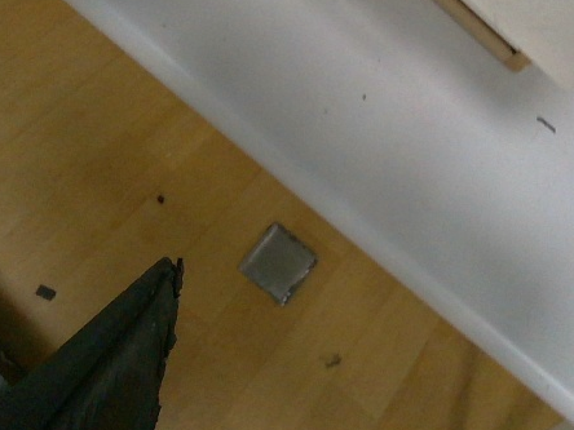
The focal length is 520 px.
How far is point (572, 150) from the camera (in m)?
0.34
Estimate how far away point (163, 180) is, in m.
1.04
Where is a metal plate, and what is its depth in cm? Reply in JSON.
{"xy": [277, 264], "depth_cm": 105.4}
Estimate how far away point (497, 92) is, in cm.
33.7
